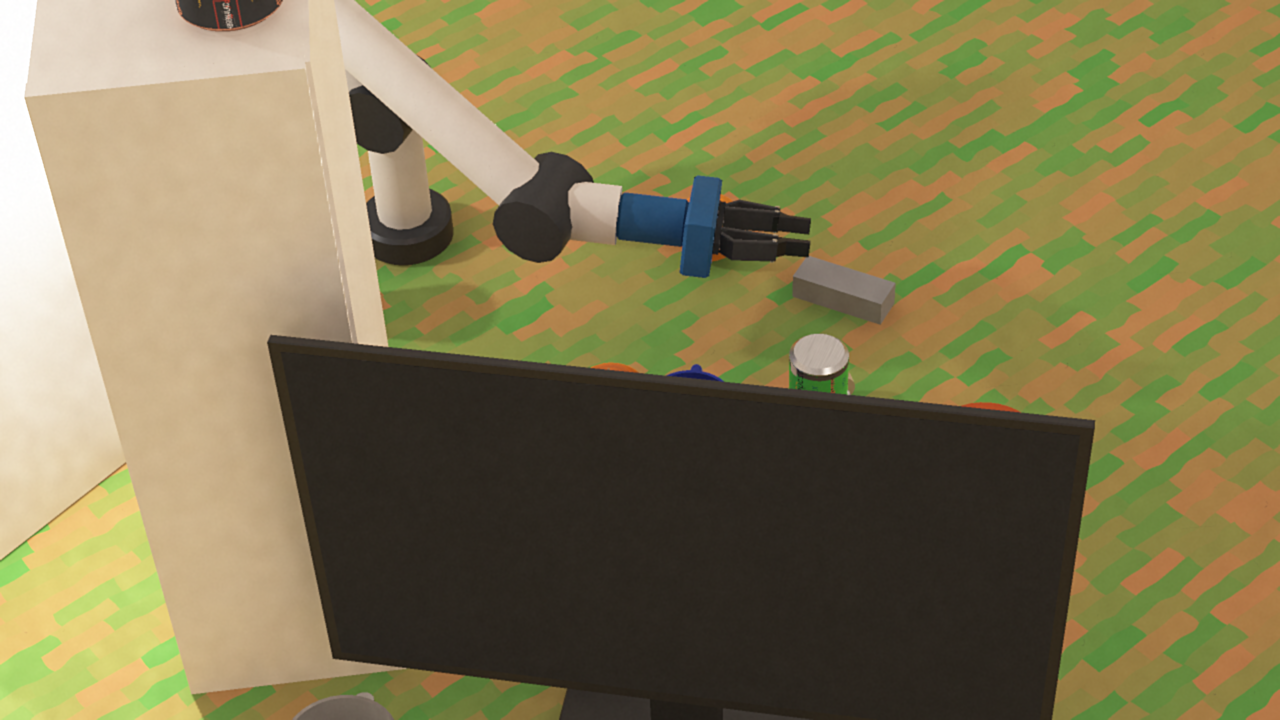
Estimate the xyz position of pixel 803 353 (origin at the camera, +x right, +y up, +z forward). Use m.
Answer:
(0.145, 0.006, 2.007)

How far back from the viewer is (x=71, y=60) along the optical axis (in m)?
1.515

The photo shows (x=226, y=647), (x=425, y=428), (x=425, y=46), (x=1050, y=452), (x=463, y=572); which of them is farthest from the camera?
(x=425, y=46)

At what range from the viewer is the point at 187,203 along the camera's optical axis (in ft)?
5.130

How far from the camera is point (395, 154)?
223.7 cm

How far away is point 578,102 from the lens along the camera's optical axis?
2503 mm

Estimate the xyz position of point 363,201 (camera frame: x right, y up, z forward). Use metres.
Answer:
(-0.244, 0.140, 1.992)

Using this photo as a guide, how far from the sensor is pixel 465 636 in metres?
1.783

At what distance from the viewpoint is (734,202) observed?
2173 mm

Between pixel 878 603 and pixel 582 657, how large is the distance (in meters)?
0.253

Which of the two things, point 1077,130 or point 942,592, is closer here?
point 942,592

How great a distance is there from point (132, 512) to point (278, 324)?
50.5cm

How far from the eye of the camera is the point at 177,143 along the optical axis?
1527 mm

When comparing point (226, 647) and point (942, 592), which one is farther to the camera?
point (226, 647)

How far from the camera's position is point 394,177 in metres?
2.257

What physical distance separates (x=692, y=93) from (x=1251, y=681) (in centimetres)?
94.9

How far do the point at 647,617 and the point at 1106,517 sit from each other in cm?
51.9
